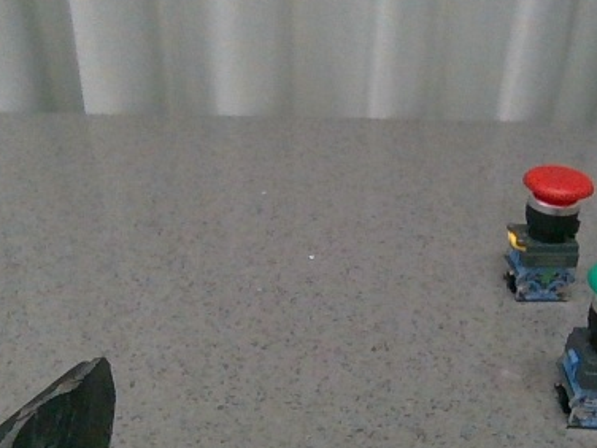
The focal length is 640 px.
### Along the line the hand is pointing, how far ahead of the fingertips does the red button lie?
I'd say 9.7 inches.

### Where does the red button sit laterally compared with the fingertips?
My estimate is 5.2 inches to the right.

